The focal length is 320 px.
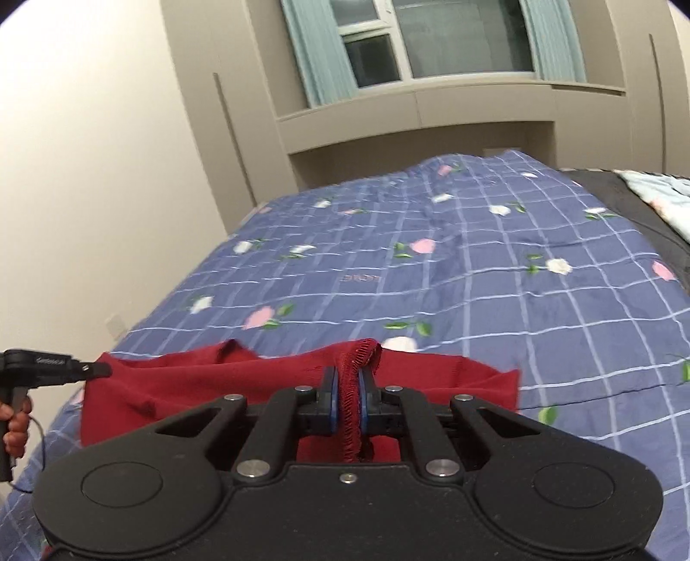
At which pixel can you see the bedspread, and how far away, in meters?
[496, 276], 0.411 meters

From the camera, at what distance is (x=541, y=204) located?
579 mm

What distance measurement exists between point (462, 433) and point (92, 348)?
144.1 centimetres

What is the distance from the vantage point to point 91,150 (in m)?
0.967

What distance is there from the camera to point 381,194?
893mm

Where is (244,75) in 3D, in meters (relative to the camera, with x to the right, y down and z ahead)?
(-0.559, -1.178, 1.346)

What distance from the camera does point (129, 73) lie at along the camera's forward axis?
1.061 metres

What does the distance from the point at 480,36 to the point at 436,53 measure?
0.369 metres

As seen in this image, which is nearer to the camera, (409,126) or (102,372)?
(102,372)

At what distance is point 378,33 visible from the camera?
159.4 cm

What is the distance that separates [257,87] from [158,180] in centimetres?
70.7

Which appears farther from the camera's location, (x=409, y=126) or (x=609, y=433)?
(x=409, y=126)

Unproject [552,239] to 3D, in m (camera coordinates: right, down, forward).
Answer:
(0.340, -0.097, 0.457)

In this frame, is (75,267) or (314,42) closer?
(75,267)

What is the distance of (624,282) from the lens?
1.033 ft

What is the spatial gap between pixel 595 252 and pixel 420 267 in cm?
29.6

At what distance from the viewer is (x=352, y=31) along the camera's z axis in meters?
1.580

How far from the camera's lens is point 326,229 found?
75.4cm
